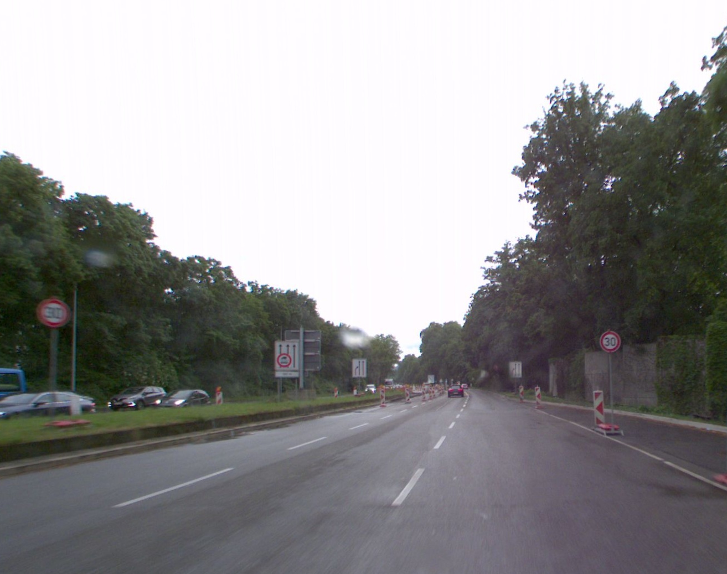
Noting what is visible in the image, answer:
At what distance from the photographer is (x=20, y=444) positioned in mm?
11842

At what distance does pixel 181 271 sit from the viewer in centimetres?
6146

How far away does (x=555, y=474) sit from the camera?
8021mm

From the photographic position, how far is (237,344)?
5894 centimetres

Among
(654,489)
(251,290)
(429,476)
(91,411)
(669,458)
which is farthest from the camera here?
(251,290)

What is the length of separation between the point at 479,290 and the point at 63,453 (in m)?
67.4

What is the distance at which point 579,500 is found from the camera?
6.22m

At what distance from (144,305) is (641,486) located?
55.7 metres

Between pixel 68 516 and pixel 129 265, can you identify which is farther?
pixel 129 265

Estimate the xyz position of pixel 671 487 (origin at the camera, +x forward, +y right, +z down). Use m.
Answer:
(6.37, 4.22, 2.68)

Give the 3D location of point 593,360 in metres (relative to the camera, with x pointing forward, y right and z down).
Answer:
(33.64, 15.50, 4.62)

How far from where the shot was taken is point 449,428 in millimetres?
17676

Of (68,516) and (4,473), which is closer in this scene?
(68,516)

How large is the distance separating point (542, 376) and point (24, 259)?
5090cm

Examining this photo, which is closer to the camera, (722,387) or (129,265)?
(722,387)

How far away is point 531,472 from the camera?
27.2ft

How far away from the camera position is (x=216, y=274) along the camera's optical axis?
6376 centimetres

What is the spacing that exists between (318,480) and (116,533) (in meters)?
3.30

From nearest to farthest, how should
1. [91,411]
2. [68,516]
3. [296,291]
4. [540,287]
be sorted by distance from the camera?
[68,516], [91,411], [540,287], [296,291]

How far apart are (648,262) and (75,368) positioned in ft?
142

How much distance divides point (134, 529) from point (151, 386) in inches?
1836

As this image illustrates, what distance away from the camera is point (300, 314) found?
84492mm

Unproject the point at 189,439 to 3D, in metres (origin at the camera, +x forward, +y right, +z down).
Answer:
(15.97, -4.58, 4.21)
